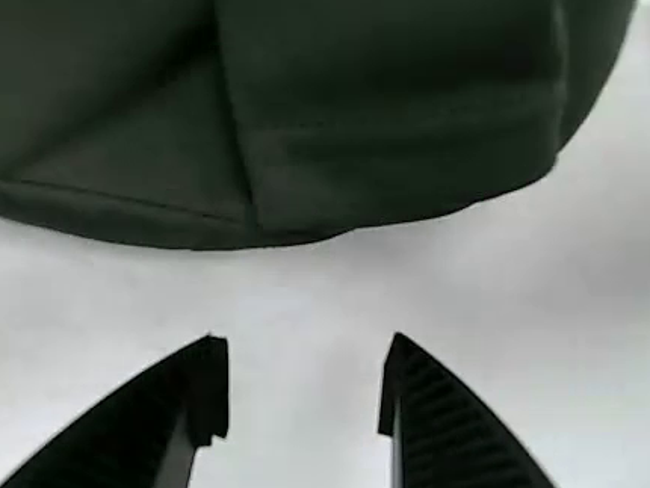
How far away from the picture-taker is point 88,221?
165 millimetres

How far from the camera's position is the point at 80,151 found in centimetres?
16.0

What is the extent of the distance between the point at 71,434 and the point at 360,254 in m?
0.10

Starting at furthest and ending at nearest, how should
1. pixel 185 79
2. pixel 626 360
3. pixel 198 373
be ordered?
pixel 626 360 → pixel 185 79 → pixel 198 373

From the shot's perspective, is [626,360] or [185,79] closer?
[185,79]

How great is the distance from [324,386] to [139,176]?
7.9 centimetres

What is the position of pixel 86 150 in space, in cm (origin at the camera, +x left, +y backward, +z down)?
(5.7, -16.0, -2.3)

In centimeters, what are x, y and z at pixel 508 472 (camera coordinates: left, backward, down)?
(-2.5, -9.4, 3.1)

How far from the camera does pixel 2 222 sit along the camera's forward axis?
0.542 ft

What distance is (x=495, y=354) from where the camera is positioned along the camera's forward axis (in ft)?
0.65

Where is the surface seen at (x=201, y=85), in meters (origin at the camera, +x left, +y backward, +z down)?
(0.029, -0.158, -0.037)

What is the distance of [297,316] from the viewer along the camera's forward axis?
185 mm

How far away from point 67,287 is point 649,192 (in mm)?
151

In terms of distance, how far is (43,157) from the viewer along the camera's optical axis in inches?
6.28

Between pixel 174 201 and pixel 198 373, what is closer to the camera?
pixel 198 373

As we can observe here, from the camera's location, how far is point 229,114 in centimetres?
16.0

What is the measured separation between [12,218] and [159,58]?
5.4cm

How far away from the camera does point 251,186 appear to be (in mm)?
163

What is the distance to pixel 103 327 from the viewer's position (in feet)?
0.59

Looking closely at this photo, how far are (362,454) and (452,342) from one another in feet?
0.15

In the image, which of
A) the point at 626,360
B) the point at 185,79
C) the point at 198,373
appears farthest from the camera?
the point at 626,360

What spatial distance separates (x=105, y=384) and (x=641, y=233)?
149 millimetres

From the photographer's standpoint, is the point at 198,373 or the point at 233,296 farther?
the point at 233,296
